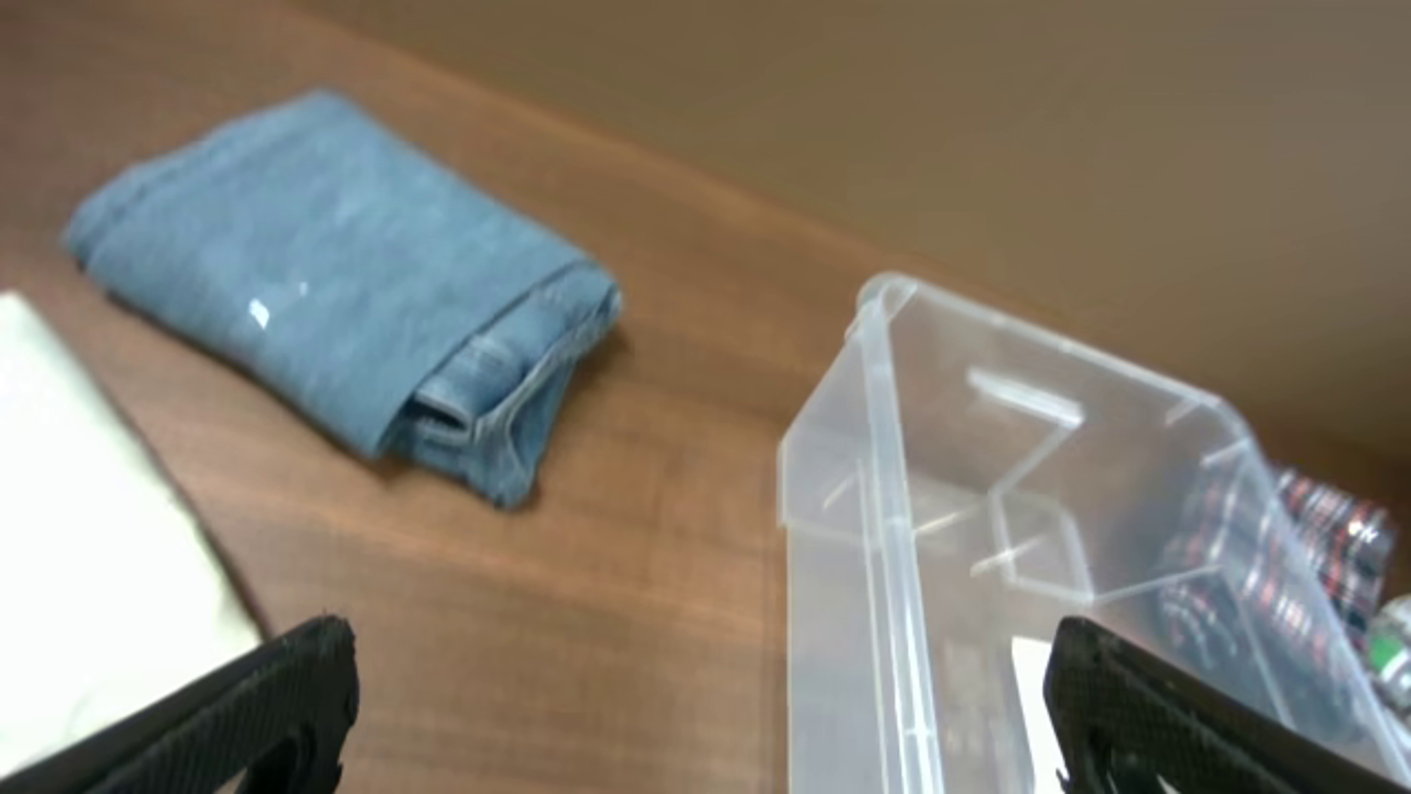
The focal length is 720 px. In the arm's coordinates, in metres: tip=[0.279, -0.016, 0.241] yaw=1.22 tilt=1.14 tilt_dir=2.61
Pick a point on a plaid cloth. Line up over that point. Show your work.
Plaid cloth: pixel (1231, 607)
Going straight down, the gripper lands: below the picture
Offset right in the picture ≈ 0.384 m
Offset up in the picture ≈ 0.118 m
Picture right, in the arm's axes = (cos(yaw), sin(yaw)) = (cos(1.22), sin(1.22)) = (0.344, 0.939)
Picture up, in the arm's axes = (-sin(yaw), cos(yaw)) = (-0.939, 0.344)
Move = offset right × picture right + offset up × picture up = 0.384 × (0.344, 0.939) + 0.118 × (-0.939, 0.344) = (0.021, 0.401) m
Target = tip + move = (0.279, -0.016) + (0.021, 0.401) = (0.300, 0.385) m
Length of the move = √(0.021² + 0.401²) = 0.402 m
Lined up before the move (within 0.02 m)? 0.402 ≥ 0.02, so no
